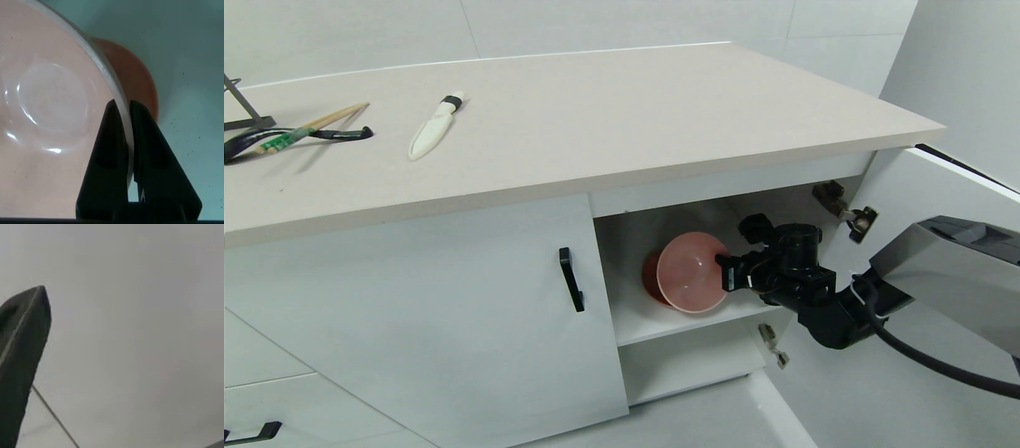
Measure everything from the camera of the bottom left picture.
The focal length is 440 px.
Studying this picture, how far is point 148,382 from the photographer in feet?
1.449

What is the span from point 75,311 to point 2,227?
90 millimetres

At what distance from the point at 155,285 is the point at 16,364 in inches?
9.69

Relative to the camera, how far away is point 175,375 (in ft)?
1.460

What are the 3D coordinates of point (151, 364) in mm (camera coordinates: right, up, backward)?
(39, -27, -419)

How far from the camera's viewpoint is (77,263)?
307 mm

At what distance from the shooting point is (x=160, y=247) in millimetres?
315

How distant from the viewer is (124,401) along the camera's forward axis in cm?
45.7

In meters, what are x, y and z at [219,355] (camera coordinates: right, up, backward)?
(0.111, -0.020, -0.441)

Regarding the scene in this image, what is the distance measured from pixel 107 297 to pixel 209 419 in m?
0.275

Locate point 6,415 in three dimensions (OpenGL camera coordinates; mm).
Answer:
(-22, -17, -100)

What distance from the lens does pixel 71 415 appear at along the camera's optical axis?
446 mm

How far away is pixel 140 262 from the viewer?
0.320 meters

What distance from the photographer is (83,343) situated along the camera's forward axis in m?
0.371

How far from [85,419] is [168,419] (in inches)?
4.18

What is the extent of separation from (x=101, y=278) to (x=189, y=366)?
16.3cm

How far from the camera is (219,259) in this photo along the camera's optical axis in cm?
34.0
